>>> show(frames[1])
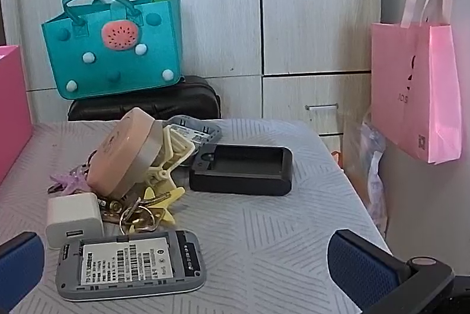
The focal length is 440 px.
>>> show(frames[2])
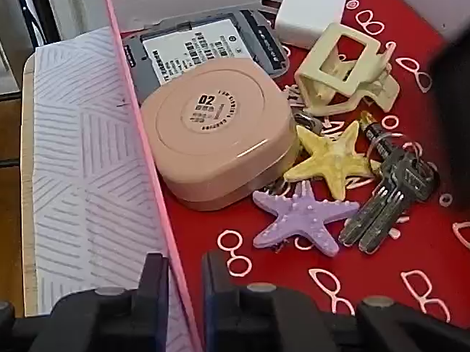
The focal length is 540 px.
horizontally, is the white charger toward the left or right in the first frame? left
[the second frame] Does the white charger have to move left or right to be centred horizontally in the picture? left
